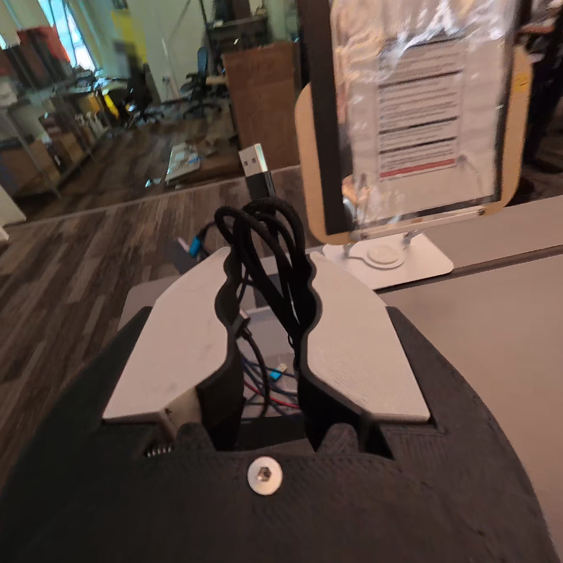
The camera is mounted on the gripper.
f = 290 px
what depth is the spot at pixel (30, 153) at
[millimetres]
2583 mm
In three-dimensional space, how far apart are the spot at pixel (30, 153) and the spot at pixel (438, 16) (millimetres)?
3473 mm
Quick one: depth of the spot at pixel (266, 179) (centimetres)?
15.2 cm
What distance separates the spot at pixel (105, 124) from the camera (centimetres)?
457.7 cm
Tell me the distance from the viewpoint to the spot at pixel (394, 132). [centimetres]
41.5 cm
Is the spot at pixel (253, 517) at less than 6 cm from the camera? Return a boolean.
True
